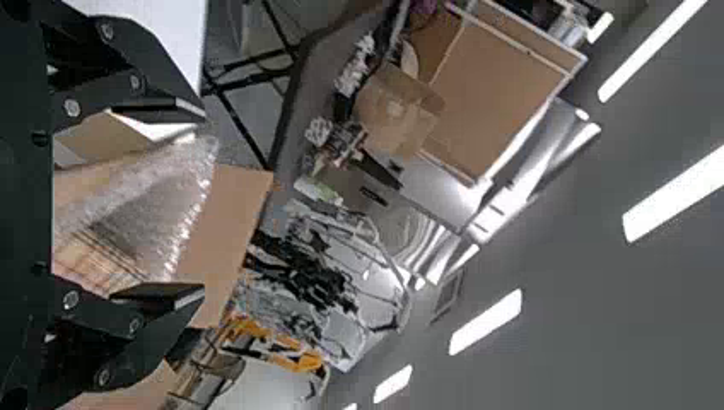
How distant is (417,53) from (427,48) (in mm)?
84

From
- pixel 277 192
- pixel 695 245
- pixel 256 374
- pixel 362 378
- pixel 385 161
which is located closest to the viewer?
pixel 277 192

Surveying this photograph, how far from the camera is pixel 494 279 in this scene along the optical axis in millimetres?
4369

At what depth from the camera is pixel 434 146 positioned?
3468 mm

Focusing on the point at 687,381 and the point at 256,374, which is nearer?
the point at 687,381

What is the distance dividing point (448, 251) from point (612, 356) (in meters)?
3.10

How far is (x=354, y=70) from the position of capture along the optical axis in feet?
3.81

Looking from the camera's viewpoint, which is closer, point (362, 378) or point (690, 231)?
point (690, 231)

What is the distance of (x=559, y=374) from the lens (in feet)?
8.24

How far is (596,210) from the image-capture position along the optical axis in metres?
3.22

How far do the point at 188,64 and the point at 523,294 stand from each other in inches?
148.40

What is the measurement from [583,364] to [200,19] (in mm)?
2835

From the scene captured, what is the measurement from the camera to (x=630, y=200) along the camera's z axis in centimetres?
285.3

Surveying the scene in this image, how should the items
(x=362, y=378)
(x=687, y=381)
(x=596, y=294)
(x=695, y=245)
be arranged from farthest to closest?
(x=362, y=378), (x=596, y=294), (x=695, y=245), (x=687, y=381)

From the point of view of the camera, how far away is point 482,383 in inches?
131.90

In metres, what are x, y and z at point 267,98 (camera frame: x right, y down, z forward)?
(-0.730, -0.809, 2.830)

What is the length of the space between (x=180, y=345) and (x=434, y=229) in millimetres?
4208

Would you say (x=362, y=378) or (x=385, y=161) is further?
(x=362, y=378)

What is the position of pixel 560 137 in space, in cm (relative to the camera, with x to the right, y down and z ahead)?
(184.8, -61.6, 342.1)

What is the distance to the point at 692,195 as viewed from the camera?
7.355 ft

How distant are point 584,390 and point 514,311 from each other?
1.21m

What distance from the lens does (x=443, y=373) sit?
13.743 feet

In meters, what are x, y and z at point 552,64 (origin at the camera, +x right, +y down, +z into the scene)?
(1.366, -1.005, 2.639)
